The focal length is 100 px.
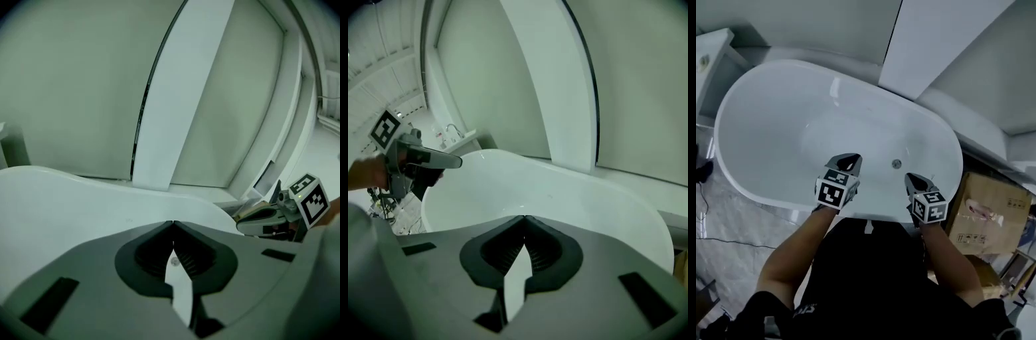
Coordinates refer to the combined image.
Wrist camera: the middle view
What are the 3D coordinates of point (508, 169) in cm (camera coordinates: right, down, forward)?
(-6.7, -0.2, 73.8)

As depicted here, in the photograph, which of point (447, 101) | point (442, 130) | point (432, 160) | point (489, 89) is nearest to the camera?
point (432, 160)

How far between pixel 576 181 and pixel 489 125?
1013 mm

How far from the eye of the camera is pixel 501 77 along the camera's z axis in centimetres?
57.8

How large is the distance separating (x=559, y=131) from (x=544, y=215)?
597mm

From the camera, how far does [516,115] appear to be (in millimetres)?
712

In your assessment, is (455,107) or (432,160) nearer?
(432,160)

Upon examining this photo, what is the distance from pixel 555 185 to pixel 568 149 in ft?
0.698

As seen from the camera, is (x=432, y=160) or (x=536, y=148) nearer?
(x=432, y=160)

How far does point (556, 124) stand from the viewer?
15.18 inches

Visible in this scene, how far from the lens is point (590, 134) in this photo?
0.310 meters

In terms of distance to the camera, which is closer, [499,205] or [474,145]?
[499,205]

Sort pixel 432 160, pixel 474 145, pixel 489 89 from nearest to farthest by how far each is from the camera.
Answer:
pixel 432 160 → pixel 489 89 → pixel 474 145

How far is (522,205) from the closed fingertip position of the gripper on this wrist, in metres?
0.765

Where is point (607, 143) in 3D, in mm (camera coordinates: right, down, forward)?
(450, -136, 383)

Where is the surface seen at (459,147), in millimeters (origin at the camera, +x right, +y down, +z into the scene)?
(-603, -234, 951)

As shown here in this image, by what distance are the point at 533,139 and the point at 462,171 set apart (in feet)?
2.181

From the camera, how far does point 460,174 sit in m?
0.831

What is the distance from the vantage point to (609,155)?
40.9cm

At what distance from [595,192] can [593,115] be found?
1.038 ft

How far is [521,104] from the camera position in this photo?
62.5 centimetres

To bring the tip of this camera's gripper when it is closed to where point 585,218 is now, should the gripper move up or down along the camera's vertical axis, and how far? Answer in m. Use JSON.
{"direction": "down", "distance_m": 0.223}

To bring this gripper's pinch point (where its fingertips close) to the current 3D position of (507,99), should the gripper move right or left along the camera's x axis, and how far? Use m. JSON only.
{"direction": "left", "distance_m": 0.091}

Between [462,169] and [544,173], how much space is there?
0.710 meters

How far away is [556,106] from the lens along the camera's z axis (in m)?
0.334

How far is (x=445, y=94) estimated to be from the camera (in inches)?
47.17

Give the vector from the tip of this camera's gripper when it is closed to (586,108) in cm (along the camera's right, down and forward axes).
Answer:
(23.2, -26.6, 16.1)
